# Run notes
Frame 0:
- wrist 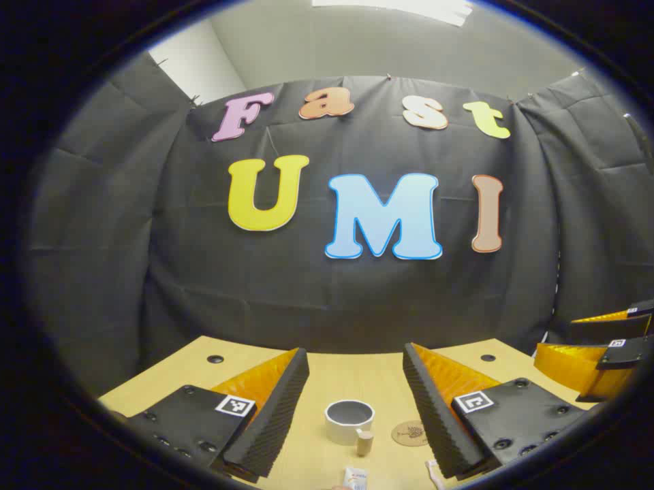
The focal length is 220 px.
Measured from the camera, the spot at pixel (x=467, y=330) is 62.0 cm away.
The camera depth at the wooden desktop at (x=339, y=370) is 56.8 cm.
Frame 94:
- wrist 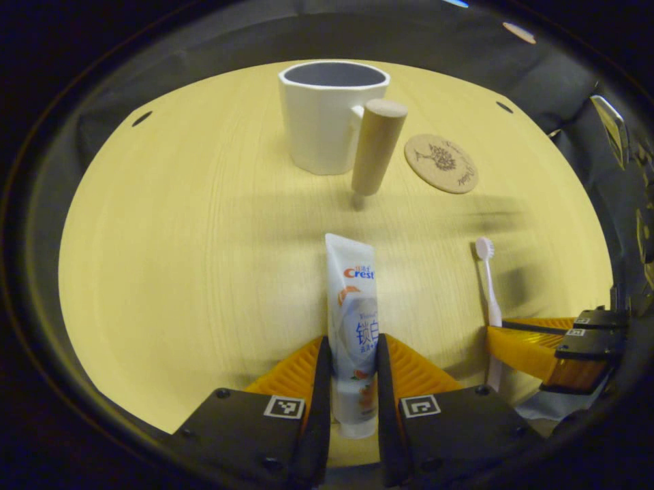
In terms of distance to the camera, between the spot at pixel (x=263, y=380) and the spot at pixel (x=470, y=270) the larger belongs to the spot at pixel (x=470, y=270).
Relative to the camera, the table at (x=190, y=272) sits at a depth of 15.8 cm.
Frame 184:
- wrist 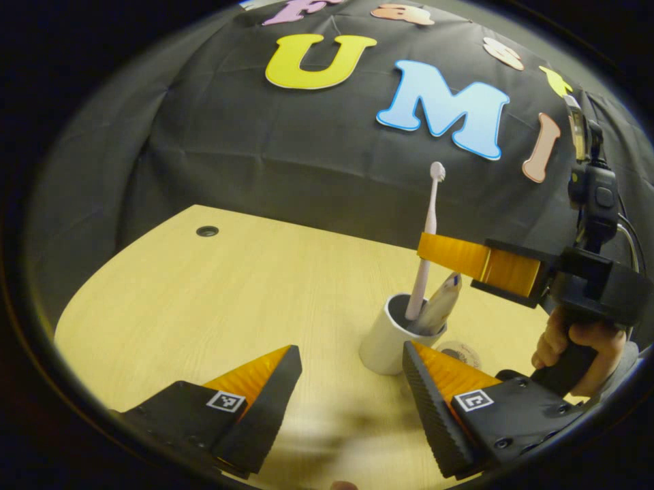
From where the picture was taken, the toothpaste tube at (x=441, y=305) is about 18.0 cm away.
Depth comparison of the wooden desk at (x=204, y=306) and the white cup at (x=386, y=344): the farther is the wooden desk.
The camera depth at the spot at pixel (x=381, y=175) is 55.4 cm.
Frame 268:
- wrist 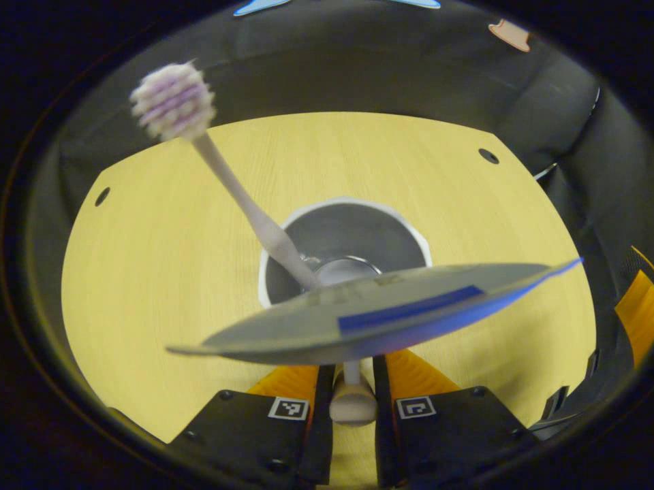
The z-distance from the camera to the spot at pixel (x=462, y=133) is 40.8 cm.
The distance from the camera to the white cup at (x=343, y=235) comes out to 15.4 cm.
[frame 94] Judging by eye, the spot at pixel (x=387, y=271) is 16.4 cm from the camera.
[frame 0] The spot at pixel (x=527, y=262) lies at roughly 54.1 cm from the camera.
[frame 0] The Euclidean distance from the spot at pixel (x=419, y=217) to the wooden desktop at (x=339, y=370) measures 61.1 cm.
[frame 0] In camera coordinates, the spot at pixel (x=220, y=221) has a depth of 73.0 cm.
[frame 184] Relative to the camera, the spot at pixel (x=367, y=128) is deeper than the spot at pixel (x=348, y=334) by 19.0 cm.
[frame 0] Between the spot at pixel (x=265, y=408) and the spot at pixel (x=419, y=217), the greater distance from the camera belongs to the spot at pixel (x=419, y=217).
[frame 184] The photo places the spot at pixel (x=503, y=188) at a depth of 50.8 cm.
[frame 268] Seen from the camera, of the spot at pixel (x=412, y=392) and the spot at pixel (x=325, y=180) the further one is the spot at pixel (x=325, y=180).
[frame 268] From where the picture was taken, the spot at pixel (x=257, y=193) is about 29.1 cm away.
